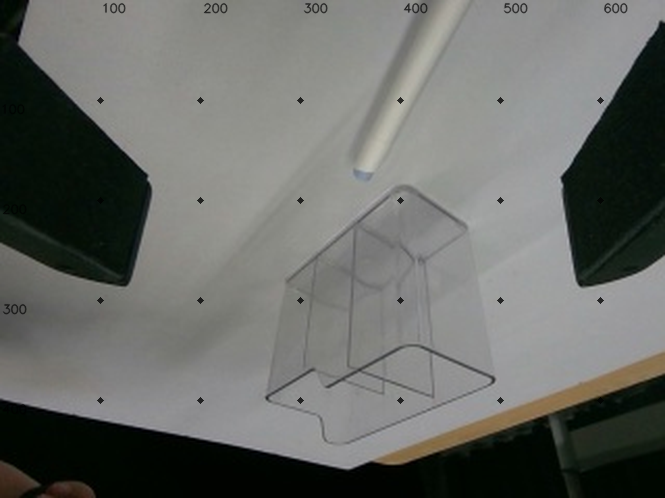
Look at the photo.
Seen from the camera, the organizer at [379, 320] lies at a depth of 214 mm.
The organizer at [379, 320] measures 133 mm across.
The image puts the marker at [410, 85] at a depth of 201 mm.
